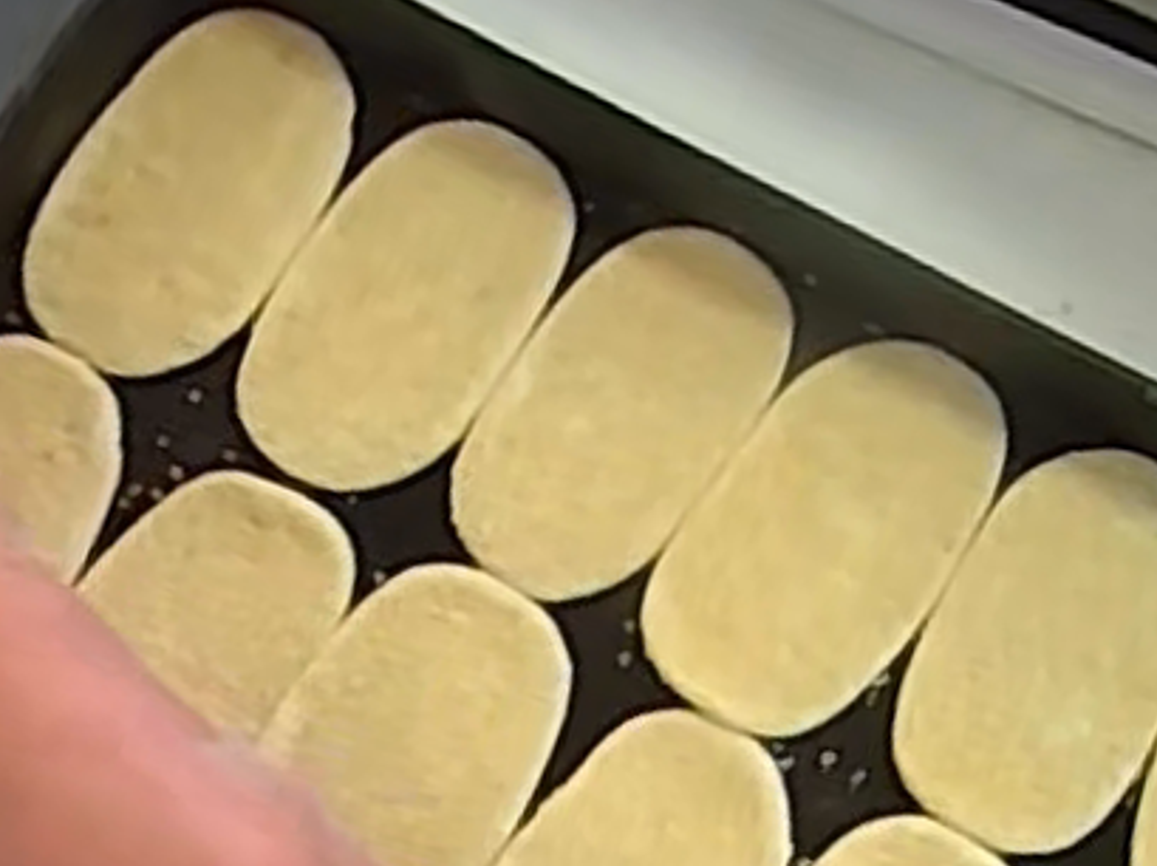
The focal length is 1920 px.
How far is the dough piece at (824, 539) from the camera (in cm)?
47.6
